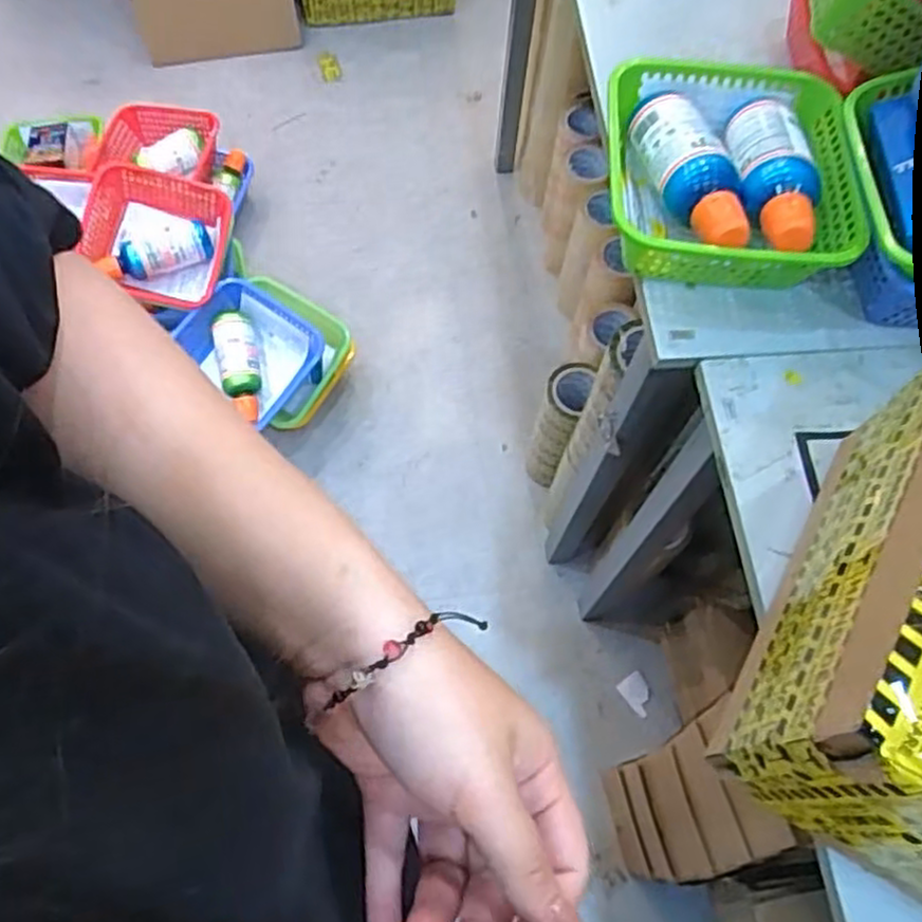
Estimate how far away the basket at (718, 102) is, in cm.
72.5
